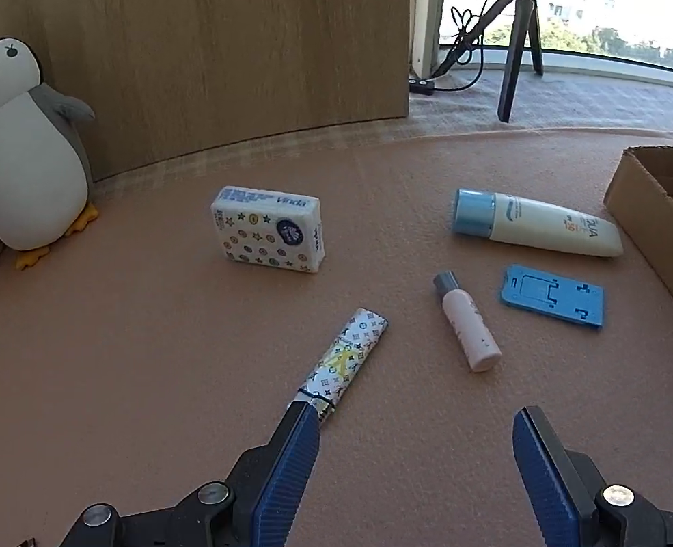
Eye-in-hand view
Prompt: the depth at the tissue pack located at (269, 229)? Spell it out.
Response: Twenty-eight centimetres.

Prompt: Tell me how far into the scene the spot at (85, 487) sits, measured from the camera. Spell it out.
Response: Twenty-one centimetres.

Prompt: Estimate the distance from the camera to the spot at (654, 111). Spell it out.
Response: Forty-eight centimetres.

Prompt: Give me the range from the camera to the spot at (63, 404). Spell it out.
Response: Twenty-five centimetres.

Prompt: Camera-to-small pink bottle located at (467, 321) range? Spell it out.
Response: Twenty-four centimetres.

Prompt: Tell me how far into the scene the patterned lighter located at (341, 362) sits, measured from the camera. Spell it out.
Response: Twenty-four centimetres.

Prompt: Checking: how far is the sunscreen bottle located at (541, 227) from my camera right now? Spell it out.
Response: Twenty-nine centimetres.

